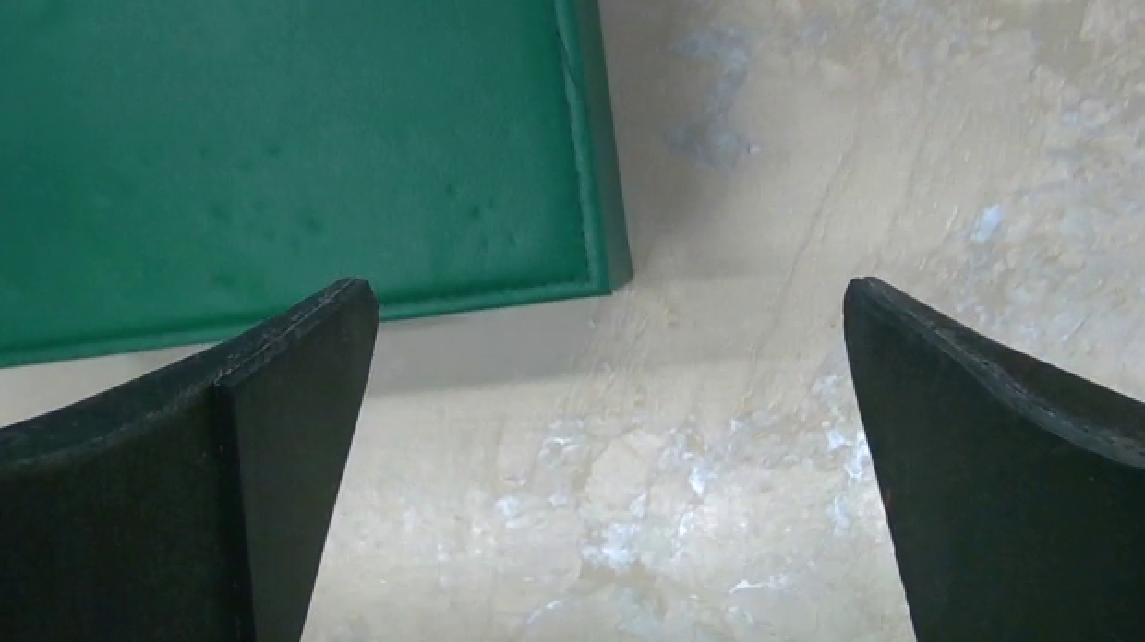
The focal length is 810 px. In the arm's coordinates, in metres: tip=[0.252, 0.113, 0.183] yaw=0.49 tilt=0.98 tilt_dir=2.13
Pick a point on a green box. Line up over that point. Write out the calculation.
Green box: at (250, 15)
Where the gripper would land: (661, 285)
Offset right in the image ≈ -0.121 m
Offset up in the image ≈ 0.085 m
Image right, in the arm's axes = (cos(yaw), sin(yaw)) = (cos(0.49), sin(0.49)) = (0.882, 0.471)
Image up, in the arm's axes = (-sin(yaw), cos(yaw)) = (-0.471, 0.882)
Move = offset right * image right + offset up * image up = -0.121 * (0.882, 0.471) + 0.085 * (-0.471, 0.882) = (-0.147, 0.018) m
Goal = tip + move = (0.252, 0.113) + (-0.147, 0.018) = (0.105, 0.131) m
Length of the move = sqrt((-0.147)^2 + 0.018^2) = 0.148 m
Lined up already (within 0.02 m)? 0.148 >= 0.02, so no
